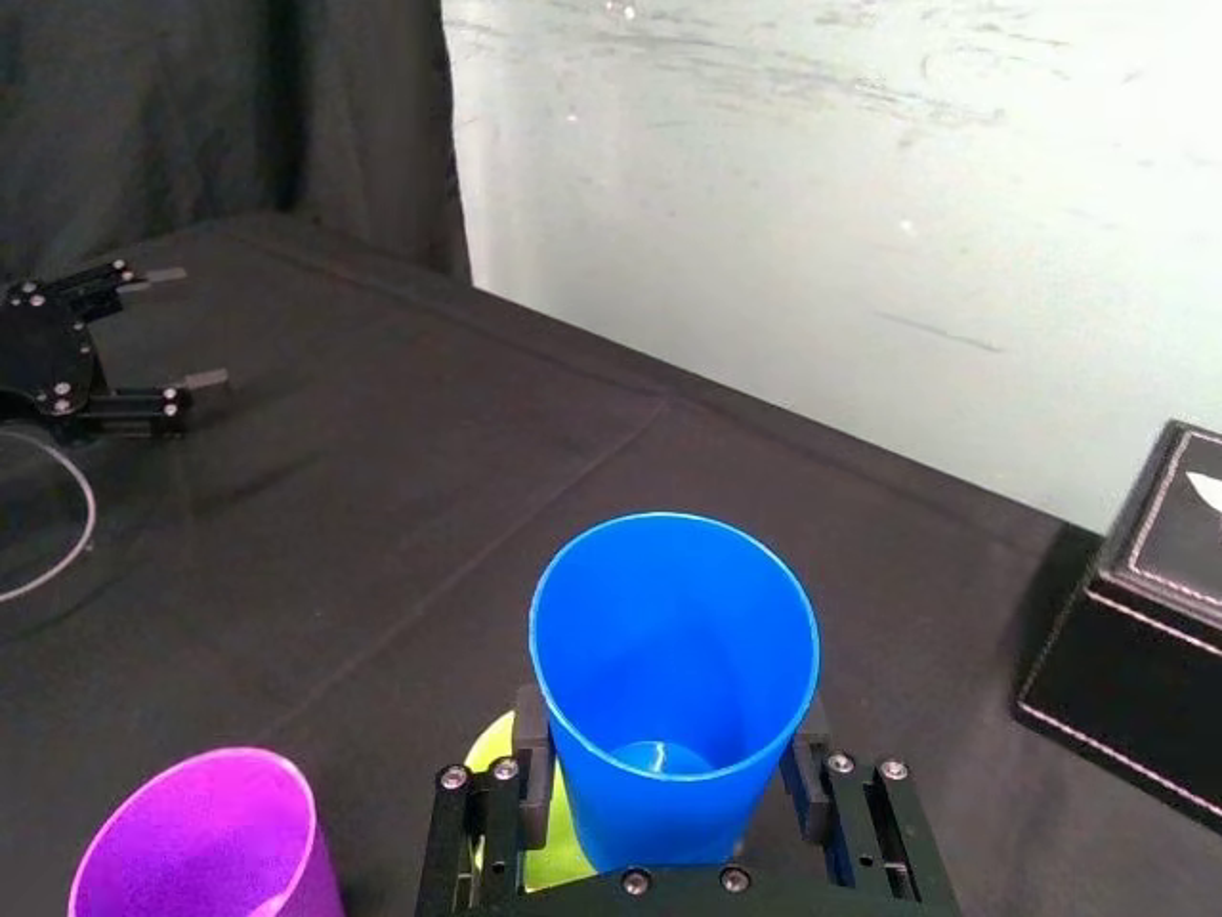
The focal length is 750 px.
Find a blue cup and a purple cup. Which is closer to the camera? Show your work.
Blue cup: pixel (673, 629), depth ≈ 18.3 cm
Purple cup: pixel (218, 839), depth ≈ 24.9 cm
Compare the depths: 18.3 < 24.9
Answer: blue cup
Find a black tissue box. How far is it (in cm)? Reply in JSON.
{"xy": [1121, 686], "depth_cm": 28.9}
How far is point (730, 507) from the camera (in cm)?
44.3
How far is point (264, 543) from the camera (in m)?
0.424
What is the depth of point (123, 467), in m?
0.477
